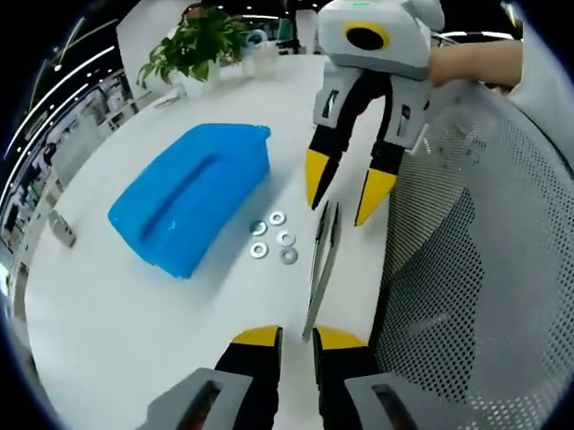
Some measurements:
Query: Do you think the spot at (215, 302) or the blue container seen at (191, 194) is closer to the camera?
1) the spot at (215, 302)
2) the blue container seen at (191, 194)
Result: 1)
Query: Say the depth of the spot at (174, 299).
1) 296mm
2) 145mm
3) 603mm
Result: 2)
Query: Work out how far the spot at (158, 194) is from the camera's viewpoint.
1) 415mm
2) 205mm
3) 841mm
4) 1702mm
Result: 2)
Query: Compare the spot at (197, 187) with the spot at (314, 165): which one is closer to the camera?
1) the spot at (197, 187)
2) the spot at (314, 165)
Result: 2)
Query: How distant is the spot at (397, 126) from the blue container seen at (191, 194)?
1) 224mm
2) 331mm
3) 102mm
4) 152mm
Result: 1)
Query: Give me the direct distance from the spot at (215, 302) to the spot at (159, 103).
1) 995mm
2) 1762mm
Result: 1)
